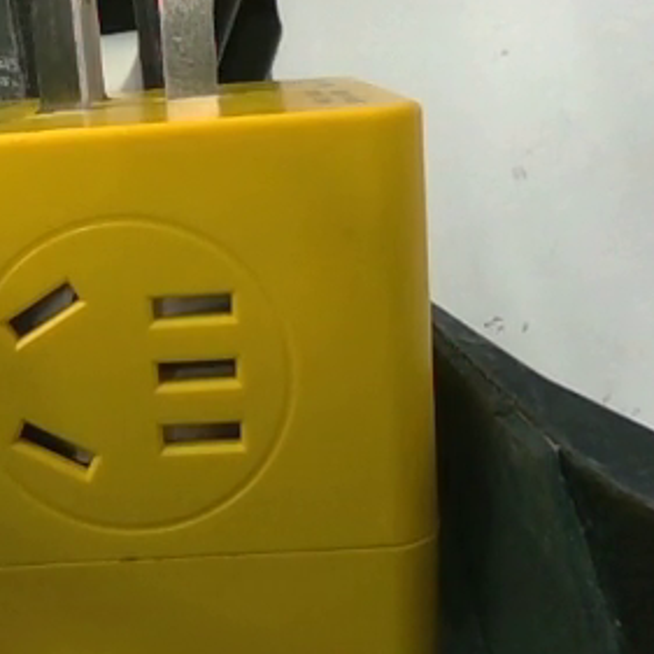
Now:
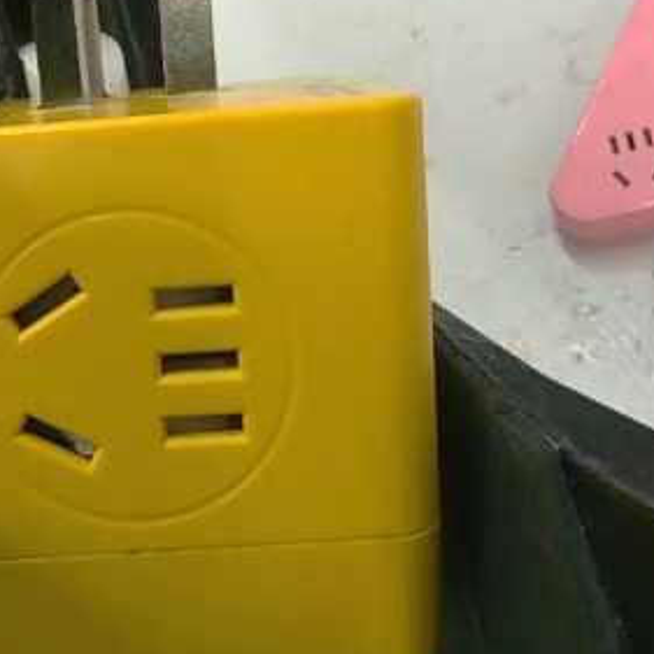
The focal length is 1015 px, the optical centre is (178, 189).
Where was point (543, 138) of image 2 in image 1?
out of view
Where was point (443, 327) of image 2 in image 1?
on the gripper
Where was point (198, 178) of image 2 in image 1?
moved
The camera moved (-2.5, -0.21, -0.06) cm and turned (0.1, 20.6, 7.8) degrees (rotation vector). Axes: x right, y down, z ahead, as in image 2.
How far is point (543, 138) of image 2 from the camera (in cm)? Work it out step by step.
Same point in image 1: out of view, so can't triangulate
Estimated depth ~ 44.8 cm
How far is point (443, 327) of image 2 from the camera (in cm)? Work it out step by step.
Same point in image 1: it moves with the camera, so can't triangulate
Estimated depth ~ 12.4 cm
